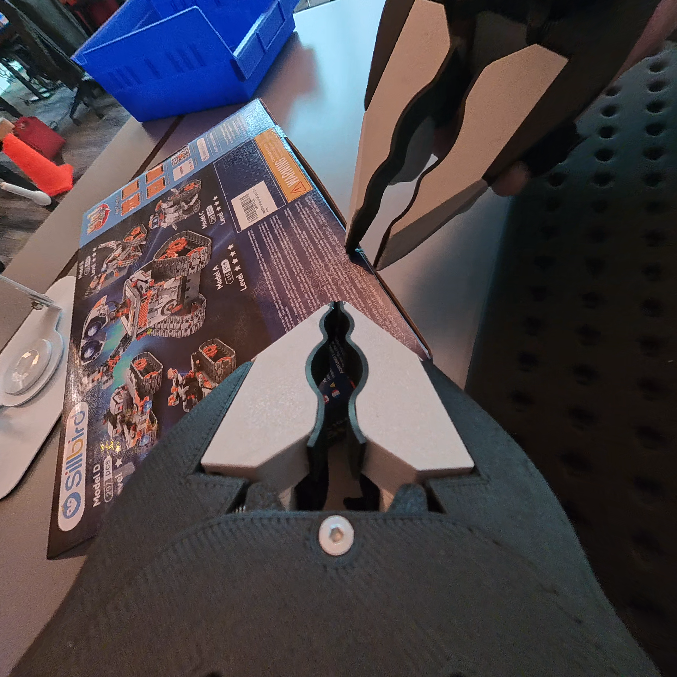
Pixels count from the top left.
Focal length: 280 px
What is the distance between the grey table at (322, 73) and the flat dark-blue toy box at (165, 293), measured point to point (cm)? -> 38
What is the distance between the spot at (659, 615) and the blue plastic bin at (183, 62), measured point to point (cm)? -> 64
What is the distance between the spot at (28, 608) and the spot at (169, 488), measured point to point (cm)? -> 28
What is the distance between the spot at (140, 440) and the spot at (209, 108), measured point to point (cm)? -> 51
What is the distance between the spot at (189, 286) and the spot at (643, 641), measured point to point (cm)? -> 27
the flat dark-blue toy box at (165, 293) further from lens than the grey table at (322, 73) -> No.
